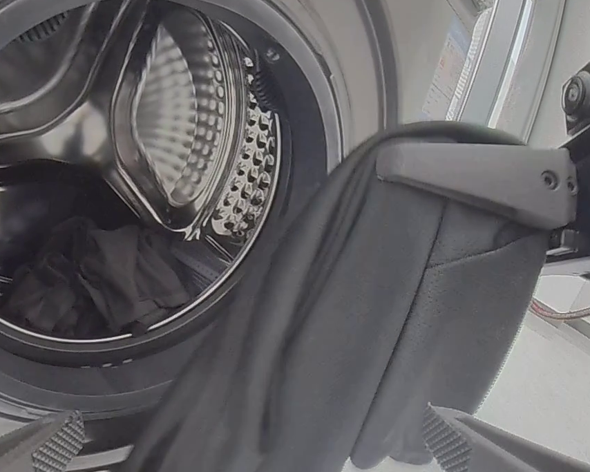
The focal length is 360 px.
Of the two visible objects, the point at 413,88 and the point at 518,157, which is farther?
the point at 413,88

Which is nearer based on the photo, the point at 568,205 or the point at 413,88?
the point at 568,205

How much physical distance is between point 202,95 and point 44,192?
26.9cm

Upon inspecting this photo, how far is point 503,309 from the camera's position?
5.27 inches

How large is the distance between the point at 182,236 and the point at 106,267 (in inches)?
9.87

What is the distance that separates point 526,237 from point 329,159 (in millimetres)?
180

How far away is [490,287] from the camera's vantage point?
13.3 cm

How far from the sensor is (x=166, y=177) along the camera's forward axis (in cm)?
52.3

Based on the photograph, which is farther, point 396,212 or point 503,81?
point 503,81

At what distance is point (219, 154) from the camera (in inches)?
22.30

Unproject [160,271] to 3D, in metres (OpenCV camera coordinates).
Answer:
(-0.142, 0.039, 0.363)

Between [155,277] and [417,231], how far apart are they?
0.298 metres

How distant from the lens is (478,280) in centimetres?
13.3

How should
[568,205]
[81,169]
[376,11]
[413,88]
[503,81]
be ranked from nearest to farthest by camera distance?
[568,205]
[376,11]
[413,88]
[81,169]
[503,81]

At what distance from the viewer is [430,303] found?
13.2 centimetres

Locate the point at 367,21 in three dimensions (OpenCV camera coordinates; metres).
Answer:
(0.057, -0.160, 0.244)

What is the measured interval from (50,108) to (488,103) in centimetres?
213.2

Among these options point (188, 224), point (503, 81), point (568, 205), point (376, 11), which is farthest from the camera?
point (503, 81)

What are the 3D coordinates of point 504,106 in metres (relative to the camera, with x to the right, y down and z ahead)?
(1.203, -0.723, 1.844)

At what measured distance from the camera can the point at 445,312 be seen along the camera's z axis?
0.437 ft

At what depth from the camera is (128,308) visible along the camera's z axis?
0.319 metres

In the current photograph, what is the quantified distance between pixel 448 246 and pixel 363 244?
0.032m

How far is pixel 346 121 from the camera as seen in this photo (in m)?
0.286
